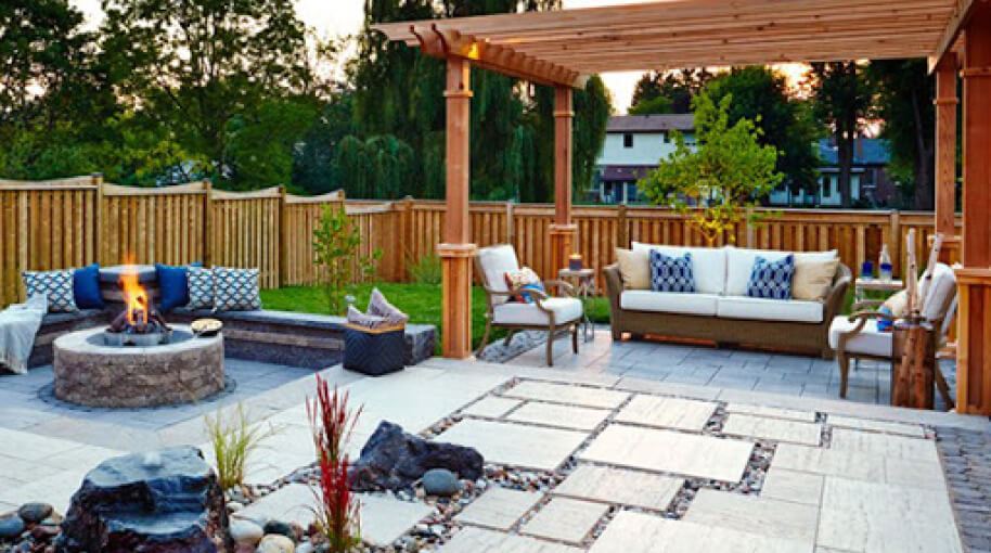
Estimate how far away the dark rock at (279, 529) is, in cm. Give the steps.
Edges: (263, 528), (294, 535)
Physical size: about 13.2 cm
Size in pixels = sqrt((294 - 263)^2 + (535 - 528)^2) = 32 px
Focal length: about 890 px
Distance from the camera = focal length * physical size / size in pixels = 890 * 13.2 / 32 = 367.1 cm
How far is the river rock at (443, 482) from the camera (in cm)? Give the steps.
Edges: (420, 482), (461, 483)
Physical size: about 19.0 cm
Size in pixels = sqrt((461 - 420)^2 + (483 - 482)^2) = 41 px
Distance from the camera = focal length * physical size / size in pixels = 890 * 19.0 / 41 = 412.4 cm
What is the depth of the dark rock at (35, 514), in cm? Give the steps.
Edges: (16, 511), (53, 511)
Physical size: about 15.3 cm
Size in pixels = 53 - 16 = 37 px
Distance from the camera = focal length * physical size / size in pixels = 890 * 15.3 / 37 = 368.0 cm
